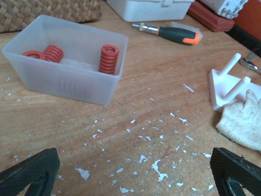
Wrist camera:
**Question:** Of the large spring located at column 109, row 59 and the spring bin located at column 65, row 78, which is a longer way from the camera?
**Answer:** the large spring

**Question:** Would you say the spot at pixel column 103, row 131 or the screwdriver located at column 169, row 33 is farther from the camera?
**Answer:** the screwdriver located at column 169, row 33

**Question:** distance from camera to the spot at pixel column 31, row 19?
**Answer:** 312 millimeters

**Question:** So how far is the screwdriver located at column 169, row 33 from the spot at pixel column 31, row 19?
**Answer:** 313 millimeters

**Question:** How far away does the spot at pixel column 88, row 171 sit from the point where this was shot?
**Answer:** 189 millimeters

**Question:** depth from camera for the spot at pixel column 216, row 151
**Answer:** 89 millimeters

**Question:** Find which of the spot at pixel column 117, row 54 and the spot at pixel column 34, row 138 lies farther from the camera.
**Answer:** the spot at pixel column 117, row 54

